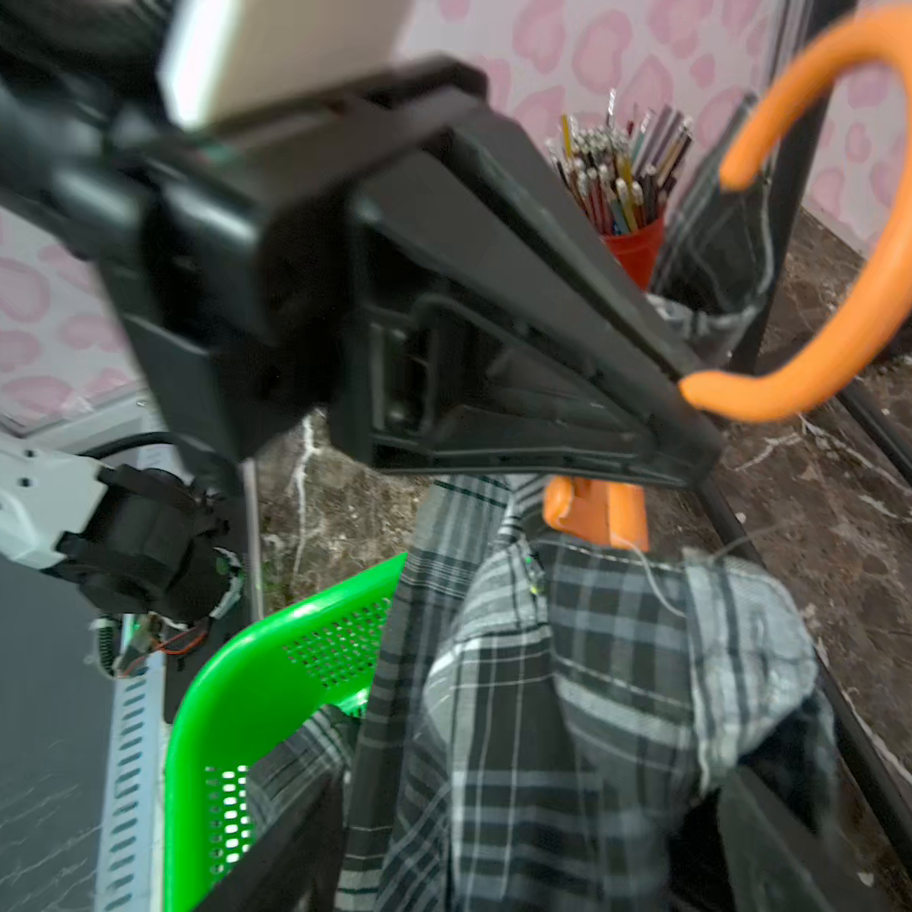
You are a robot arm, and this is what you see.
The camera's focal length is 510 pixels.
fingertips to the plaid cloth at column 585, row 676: 0.016 m
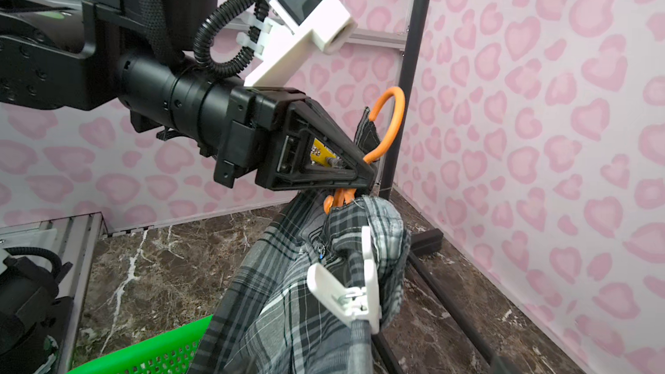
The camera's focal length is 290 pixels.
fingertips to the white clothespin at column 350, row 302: 0.059 m
